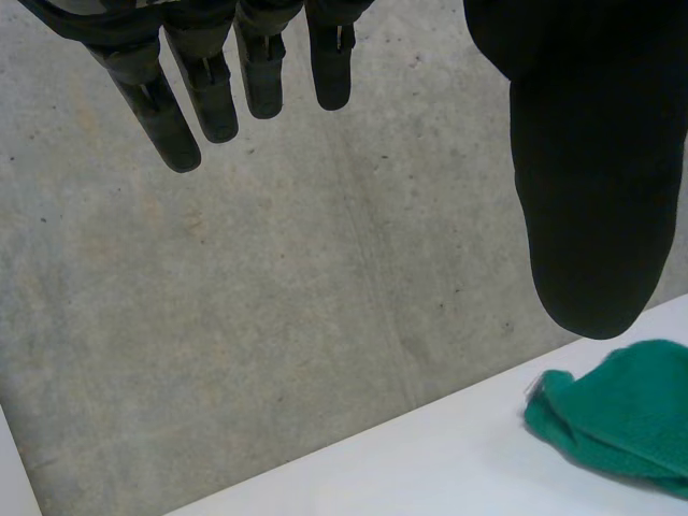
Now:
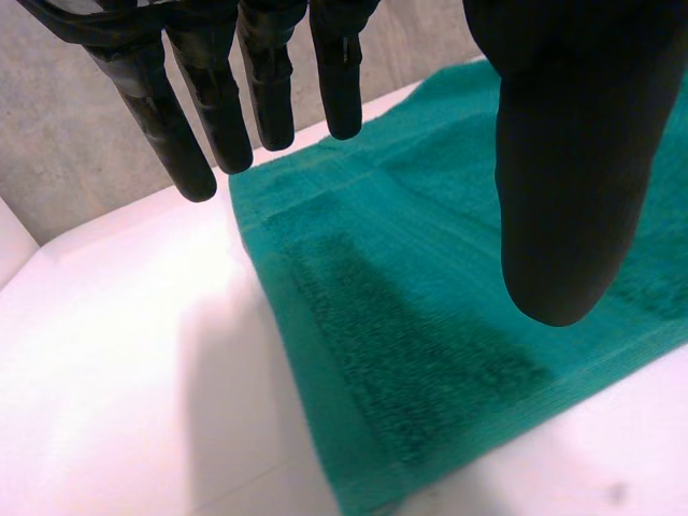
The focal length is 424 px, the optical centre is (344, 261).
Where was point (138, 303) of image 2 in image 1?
out of view
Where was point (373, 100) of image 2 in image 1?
[388, 421]
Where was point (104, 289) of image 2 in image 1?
out of view
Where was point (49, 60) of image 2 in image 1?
[119, 398]
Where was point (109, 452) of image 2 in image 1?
out of view
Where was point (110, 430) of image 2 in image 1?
out of view
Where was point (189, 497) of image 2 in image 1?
out of view
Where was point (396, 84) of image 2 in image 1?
[410, 406]
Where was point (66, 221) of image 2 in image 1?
out of view
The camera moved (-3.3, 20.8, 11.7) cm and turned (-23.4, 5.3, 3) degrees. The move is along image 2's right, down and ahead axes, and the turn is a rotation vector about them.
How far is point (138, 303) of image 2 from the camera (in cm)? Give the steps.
Match in image 1: out of view, so can't triangulate
Depth ≈ 31.6 cm
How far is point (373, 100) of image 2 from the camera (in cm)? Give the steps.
Match in image 1: (388, 421)
Lens distortion: small
With the camera's turn undone = (388, 421) rotated by (23.4, -5.3, -3) degrees = (350, 239)
Shift in y = 239 - 100 = 139 px
Pixels from centre = 239 - 261 = -22 px
Depth = (focal length * move down - pixels from centre * move ahead) / shift = (424 * 20.8 - (-22) * 11.7) / 139 = (8819.2 - (-257.4)) / 139 = 9076.6 / 139 = 65.3 cm
